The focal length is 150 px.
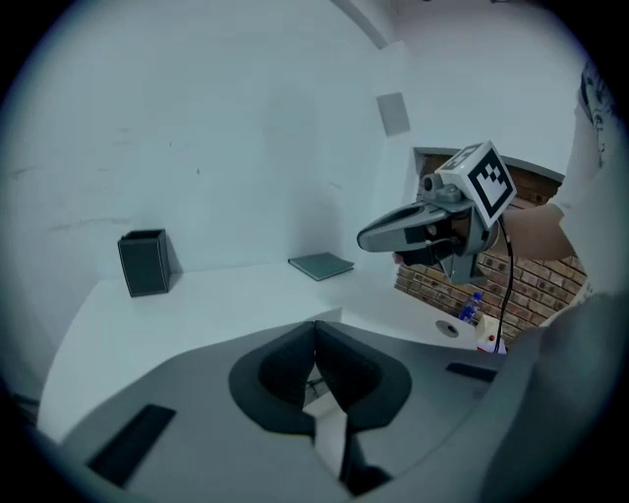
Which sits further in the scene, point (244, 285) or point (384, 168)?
point (384, 168)

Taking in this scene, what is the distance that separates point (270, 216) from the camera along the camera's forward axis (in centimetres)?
46.4

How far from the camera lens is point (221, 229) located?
373 mm

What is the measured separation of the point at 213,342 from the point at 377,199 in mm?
966

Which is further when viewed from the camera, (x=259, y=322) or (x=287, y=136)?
(x=287, y=136)

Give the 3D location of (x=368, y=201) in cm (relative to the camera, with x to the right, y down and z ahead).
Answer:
(30.8, -28.3, 81.9)

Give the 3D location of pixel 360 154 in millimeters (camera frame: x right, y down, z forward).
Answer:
(226, -482, 658)

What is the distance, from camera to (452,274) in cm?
14.8

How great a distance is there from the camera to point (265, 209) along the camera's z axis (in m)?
0.445

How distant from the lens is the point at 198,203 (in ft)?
1.023

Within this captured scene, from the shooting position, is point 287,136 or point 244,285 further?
point 287,136

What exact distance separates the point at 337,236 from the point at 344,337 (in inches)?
25.98

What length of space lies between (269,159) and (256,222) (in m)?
0.198

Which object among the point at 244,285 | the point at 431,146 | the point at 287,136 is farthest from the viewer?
the point at 431,146

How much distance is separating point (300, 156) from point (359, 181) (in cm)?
37.7

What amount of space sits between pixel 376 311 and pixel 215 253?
1.538 ft

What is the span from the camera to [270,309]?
0.294m

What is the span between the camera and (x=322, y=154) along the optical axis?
51.8 centimetres

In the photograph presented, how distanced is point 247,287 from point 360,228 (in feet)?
2.270

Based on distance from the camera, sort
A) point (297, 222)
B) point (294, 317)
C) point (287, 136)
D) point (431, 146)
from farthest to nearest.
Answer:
point (431, 146) → point (297, 222) → point (287, 136) → point (294, 317)

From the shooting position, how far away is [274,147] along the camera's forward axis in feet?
1.292

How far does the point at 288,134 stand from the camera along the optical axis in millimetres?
404

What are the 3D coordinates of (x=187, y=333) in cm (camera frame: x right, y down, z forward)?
(-21.2, 13.9, 18.1)
